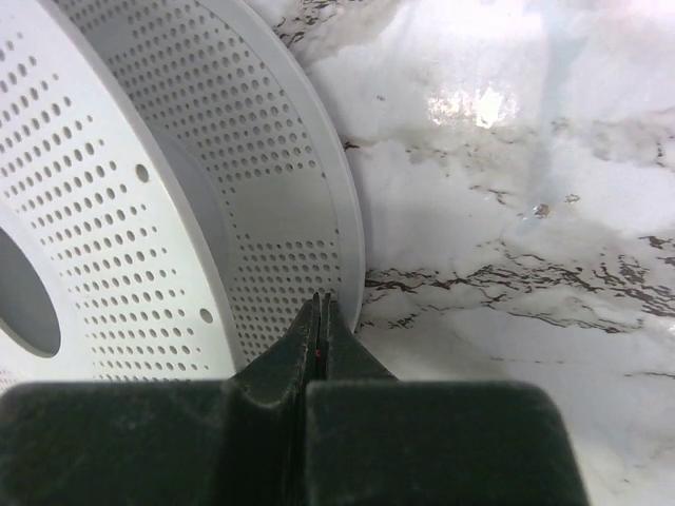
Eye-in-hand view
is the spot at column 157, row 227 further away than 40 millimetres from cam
Yes.

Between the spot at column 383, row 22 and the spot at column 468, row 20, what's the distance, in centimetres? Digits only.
2.6

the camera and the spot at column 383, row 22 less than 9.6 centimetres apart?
No.

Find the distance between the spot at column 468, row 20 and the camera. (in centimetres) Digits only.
11.2

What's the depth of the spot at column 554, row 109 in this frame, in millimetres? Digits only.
107

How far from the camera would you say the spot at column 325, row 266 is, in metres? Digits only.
0.146

